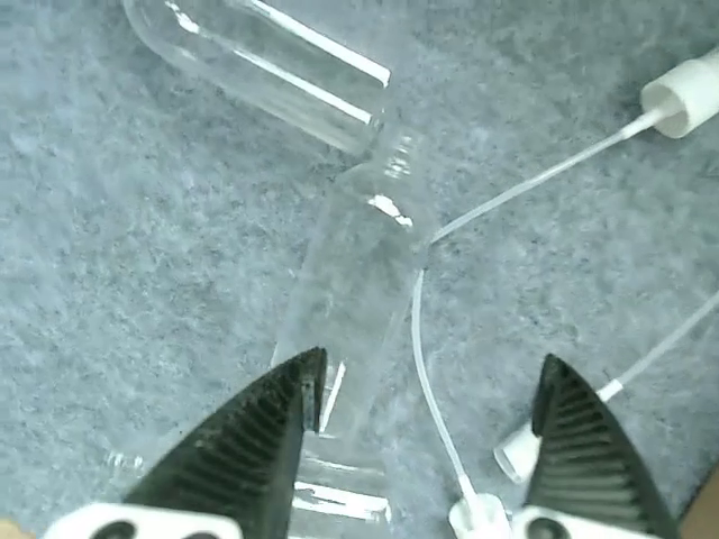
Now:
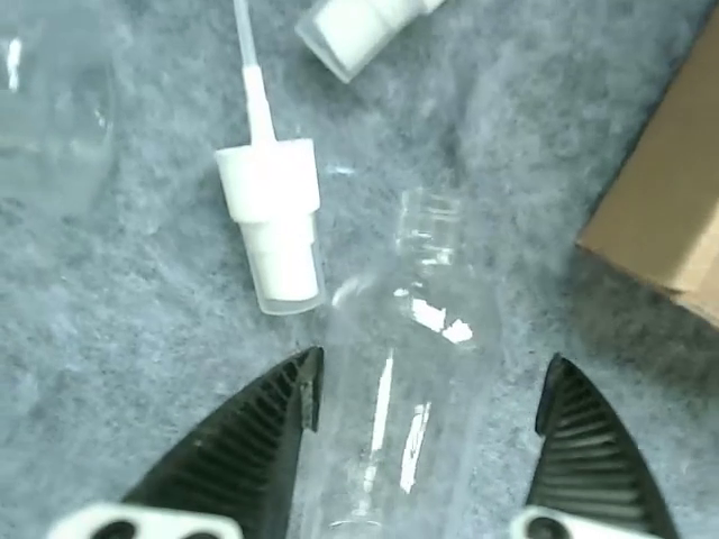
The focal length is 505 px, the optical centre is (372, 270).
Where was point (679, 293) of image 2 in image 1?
out of view
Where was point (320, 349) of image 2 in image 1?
on the gripper
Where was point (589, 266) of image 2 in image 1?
out of view
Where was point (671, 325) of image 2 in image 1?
out of view
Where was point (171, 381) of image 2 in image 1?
out of view
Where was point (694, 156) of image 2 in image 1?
out of view
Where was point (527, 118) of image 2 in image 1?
hidden
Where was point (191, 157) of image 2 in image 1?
[419, 504]
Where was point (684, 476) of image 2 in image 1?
out of view
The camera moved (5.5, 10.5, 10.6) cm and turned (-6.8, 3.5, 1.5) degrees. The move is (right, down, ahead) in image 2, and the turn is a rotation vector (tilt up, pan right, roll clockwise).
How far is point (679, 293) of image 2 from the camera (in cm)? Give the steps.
In image 1: out of view, so can't triangulate
Depth ≈ 10.0 cm
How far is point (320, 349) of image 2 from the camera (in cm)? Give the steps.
In image 1: it moves with the camera, so can't triangulate
Depth ≈ 11.8 cm
